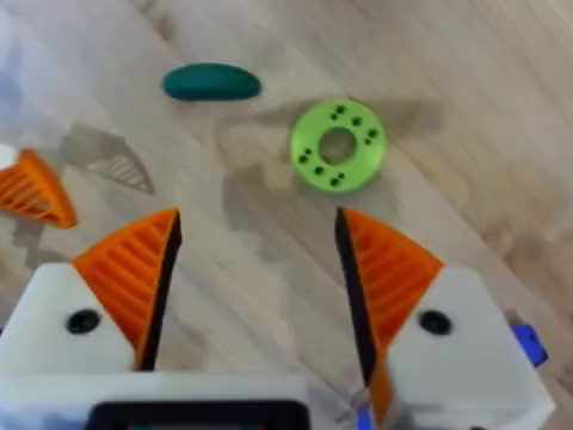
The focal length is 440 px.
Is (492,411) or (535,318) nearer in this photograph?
(492,411)

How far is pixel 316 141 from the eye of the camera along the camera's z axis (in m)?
0.42

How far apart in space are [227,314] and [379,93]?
276 millimetres

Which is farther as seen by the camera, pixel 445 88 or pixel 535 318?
pixel 535 318

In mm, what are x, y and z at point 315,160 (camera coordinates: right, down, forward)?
(27, -52, 420)

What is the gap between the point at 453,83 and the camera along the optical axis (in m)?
0.43

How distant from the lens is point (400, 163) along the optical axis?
443mm

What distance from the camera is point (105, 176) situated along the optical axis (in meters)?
0.44

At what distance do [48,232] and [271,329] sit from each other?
0.26 metres

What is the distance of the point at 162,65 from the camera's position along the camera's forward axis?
0.42 metres

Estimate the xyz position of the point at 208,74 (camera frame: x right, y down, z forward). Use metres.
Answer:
(-0.072, -0.129, 0.394)

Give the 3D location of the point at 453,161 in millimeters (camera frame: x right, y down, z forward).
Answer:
(163, -53, 444)

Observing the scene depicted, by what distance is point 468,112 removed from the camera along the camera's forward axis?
0.43 metres

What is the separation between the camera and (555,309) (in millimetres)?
476

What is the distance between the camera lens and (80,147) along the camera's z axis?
433 millimetres

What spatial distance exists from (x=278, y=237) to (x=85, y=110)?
0.23 meters

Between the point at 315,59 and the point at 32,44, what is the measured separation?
0.28m

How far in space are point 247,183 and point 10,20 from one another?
283mm

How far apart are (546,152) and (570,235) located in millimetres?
90

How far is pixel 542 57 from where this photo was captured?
1.398ft

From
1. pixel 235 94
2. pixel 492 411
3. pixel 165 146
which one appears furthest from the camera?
pixel 165 146

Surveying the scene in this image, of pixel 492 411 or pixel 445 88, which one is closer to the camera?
pixel 492 411

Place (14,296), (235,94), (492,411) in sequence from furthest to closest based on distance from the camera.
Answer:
(14,296) > (235,94) > (492,411)
